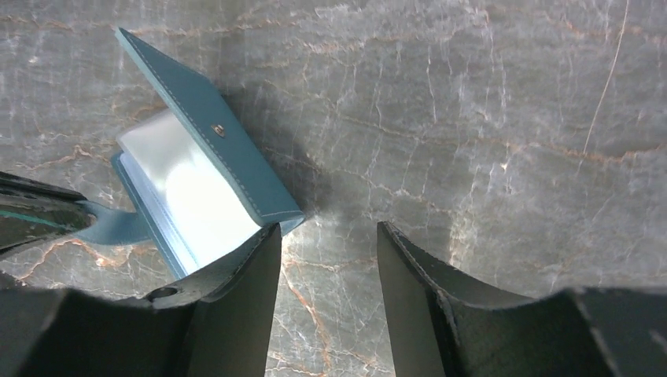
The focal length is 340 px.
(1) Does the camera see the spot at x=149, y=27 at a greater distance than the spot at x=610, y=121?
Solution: yes
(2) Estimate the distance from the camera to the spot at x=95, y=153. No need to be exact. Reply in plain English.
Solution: Depth: 9 inches.
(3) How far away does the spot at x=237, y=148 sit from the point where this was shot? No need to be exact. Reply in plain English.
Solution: It's roughly 7 inches from the lens.
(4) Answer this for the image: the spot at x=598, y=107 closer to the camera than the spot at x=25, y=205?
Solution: no
